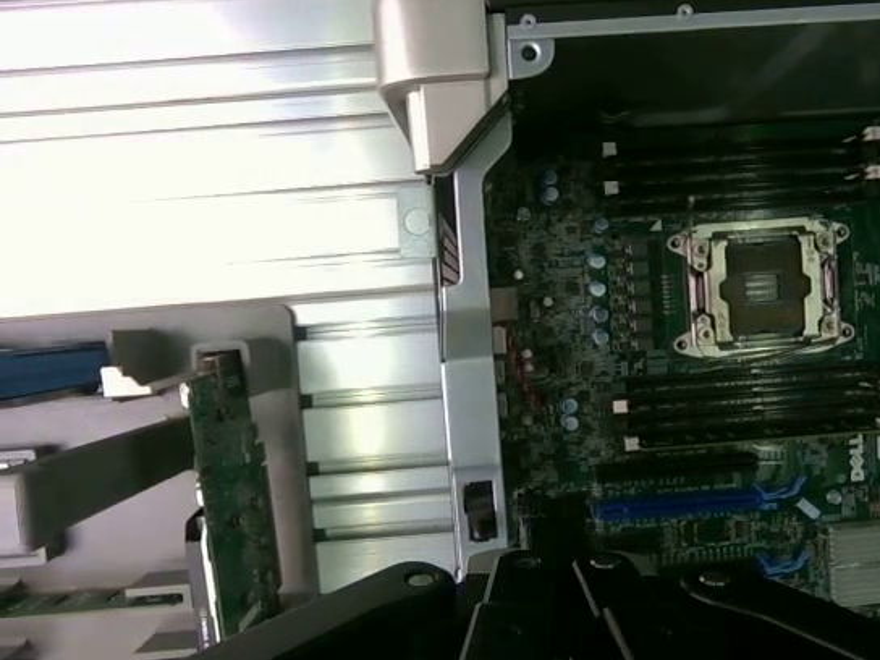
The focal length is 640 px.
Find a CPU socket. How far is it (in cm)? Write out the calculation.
Position in the image: (761, 275)
Endpoints: (688, 291), (836, 282)
Size in the image = sqrt((836 - 688)**2 + (291 - 282)**2) = 148 px
Real size ~ 8.3 cm
Depth = focal length * real size / size in the image = 640 * 8.3 / 148 = 35.9 cm
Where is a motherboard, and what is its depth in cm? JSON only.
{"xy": [753, 324], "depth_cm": 35.1}
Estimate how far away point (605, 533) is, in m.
0.355
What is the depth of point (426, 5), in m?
0.199
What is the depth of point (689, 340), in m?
0.352
